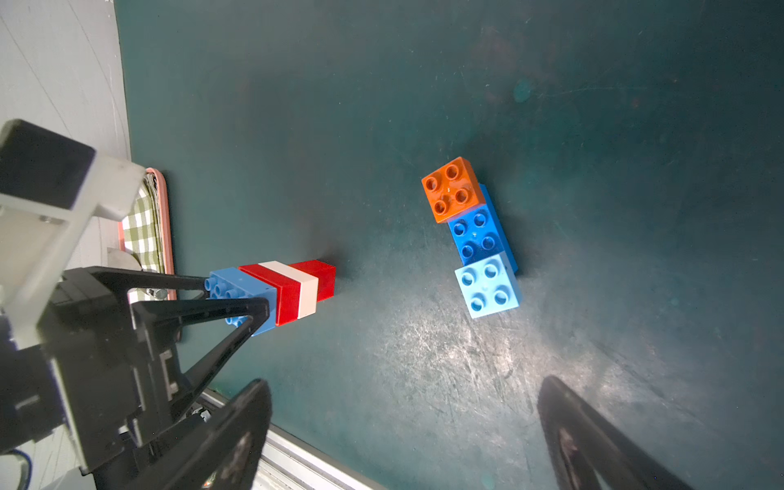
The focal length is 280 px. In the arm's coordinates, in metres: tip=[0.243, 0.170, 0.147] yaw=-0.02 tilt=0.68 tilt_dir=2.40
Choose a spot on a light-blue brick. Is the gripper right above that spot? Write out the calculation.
Light-blue brick: at (488, 284)
Where the gripper would land: (475, 320)
Error right in the image ≈ 0.008 m
Error up in the image ≈ 0.022 m
Image right, in the arm's axes = (cos(yaw), sin(yaw)) = (cos(-0.02), sin(-0.02)) = (1.000, -0.020)
Image up, in the arm's axes = (-sin(yaw), cos(yaw)) = (0.020, 1.000)
Move = error right · image right + error up · image up = 0.008 · (1.000, -0.020) + 0.022 · (0.020, 1.000) = (0.008, 0.022) m
Goal = tip + move = (0.243, 0.170) + (0.008, 0.022) = (0.251, 0.192) m
Length of the move = √(0.008² + 0.022²) = 0.023 m
Lined up (within 0.02 m)? 0.023 ≥ 0.02, so no
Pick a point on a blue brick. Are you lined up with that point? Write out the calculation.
Blue brick: at (475, 235)
Where the gripper would land: (475, 320)
Error right in the image ≈ -0.005 m
Error up in the image ≈ 0.051 m
Image right, in the arm's axes = (cos(yaw), sin(yaw)) = (cos(-0.02), sin(-0.02)) = (1.000, -0.020)
Image up, in the arm's axes = (-sin(yaw), cos(yaw)) = (0.020, 1.000)
Move = error right · image right + error up · image up = -0.005 · (1.000, -0.020) + 0.051 · (0.020, 1.000) = (-0.004, 0.051) m
Goal = tip + move = (0.243, 0.170) + (-0.004, 0.051) = (0.239, 0.221) m
Length of the move = √((-0.004)² + 0.051²) = 0.051 m
Lined up (within 0.02 m)? 0.051 ≥ 0.02, so no
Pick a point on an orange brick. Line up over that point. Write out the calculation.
Orange brick: at (453, 189)
Where the gripper would land: (475, 320)
Error right in the image ≈ -0.015 m
Error up in the image ≈ 0.080 m
Image right, in the arm's axes = (cos(yaw), sin(yaw)) = (cos(-0.02), sin(-0.02)) = (1.000, -0.020)
Image up, in the arm's axes = (-sin(yaw), cos(yaw)) = (0.020, 1.000)
Move = error right · image right + error up · image up = -0.015 · (1.000, -0.020) + 0.080 · (0.020, 1.000) = (-0.013, 0.080) m
Goal = tip + move = (0.243, 0.170) + (-0.013, 0.080) = (0.230, 0.250) m
Length of the move = √((-0.013)² + 0.080²) = 0.081 m
Lined up already (within 0.02 m)? 0.081 ≥ 0.02, so no
